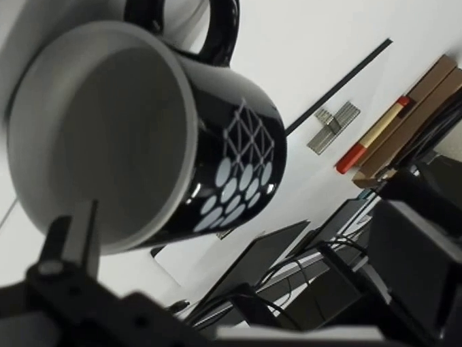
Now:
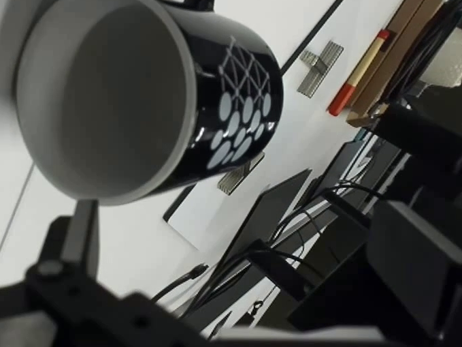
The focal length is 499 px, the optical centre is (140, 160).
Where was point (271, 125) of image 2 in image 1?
[270, 188]
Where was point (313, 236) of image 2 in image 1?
[300, 286]
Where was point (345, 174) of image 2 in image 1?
[343, 230]
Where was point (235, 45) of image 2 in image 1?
[245, 107]
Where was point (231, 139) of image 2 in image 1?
[224, 205]
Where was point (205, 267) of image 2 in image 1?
[186, 304]
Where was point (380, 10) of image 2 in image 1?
[403, 78]
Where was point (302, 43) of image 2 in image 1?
[318, 101]
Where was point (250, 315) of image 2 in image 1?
out of view
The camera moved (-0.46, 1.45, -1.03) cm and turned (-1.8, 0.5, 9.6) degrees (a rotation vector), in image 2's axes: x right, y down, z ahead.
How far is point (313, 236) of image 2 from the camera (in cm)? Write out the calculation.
Match in image 1: (300, 286)
Lens distortion: small
With the camera's turn undone = (300, 286) rotated by (1.8, -0.5, -9.6) degrees = (311, 241)
Disparity in y = 241 - 236 = 5 px, too small to triangulate
Estimated depth: about 144.5 cm
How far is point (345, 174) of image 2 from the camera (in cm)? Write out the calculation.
Match in image 1: (343, 230)
Lens distortion: small
With the camera's turn undone = (343, 230) rotated by (1.8, -0.5, -9.6) degrees = (345, 180)
Disparity in y = 180 - 174 = 6 px, too small to triangulate
Estimated depth: about 136.4 cm
